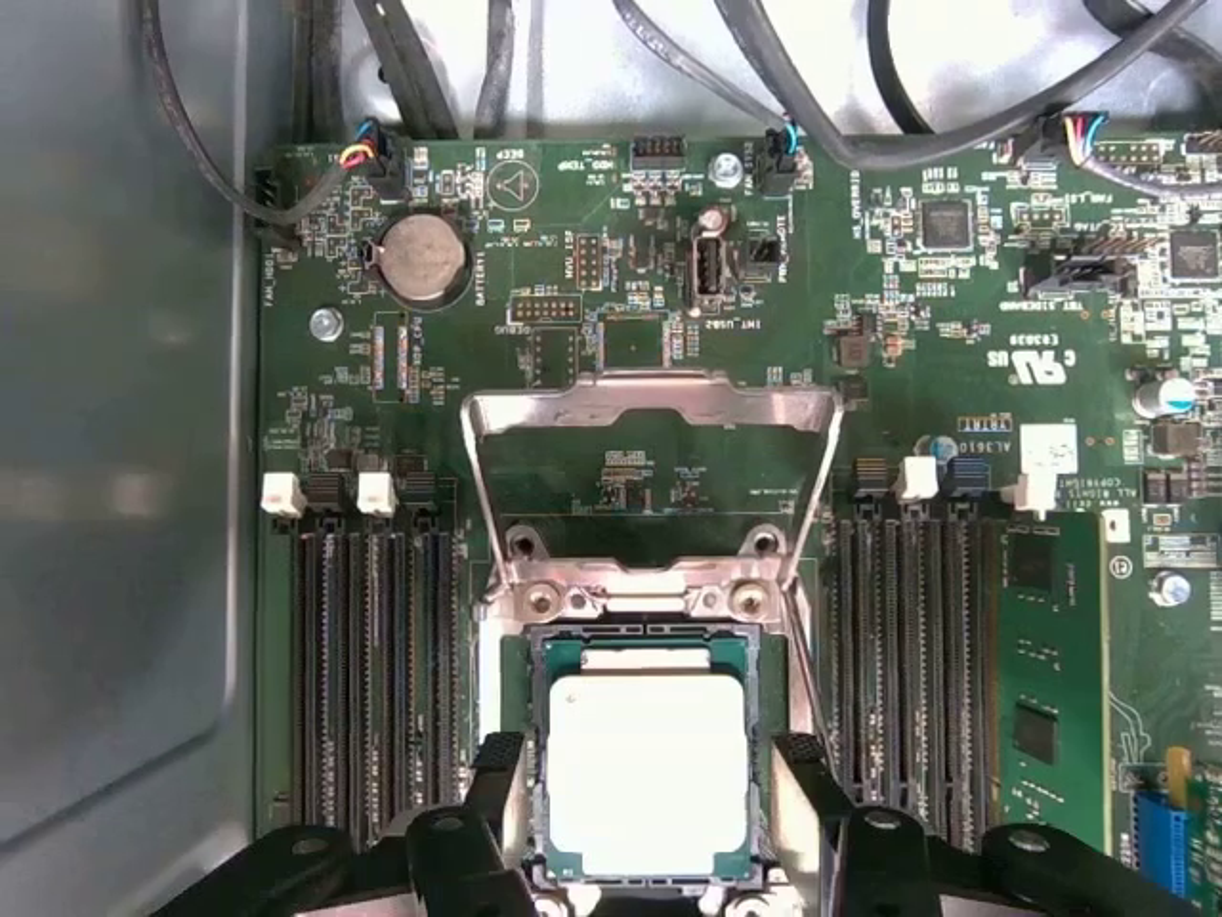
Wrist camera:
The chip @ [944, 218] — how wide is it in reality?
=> Looks like 12mm.
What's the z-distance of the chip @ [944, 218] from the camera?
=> Roughly 177mm.
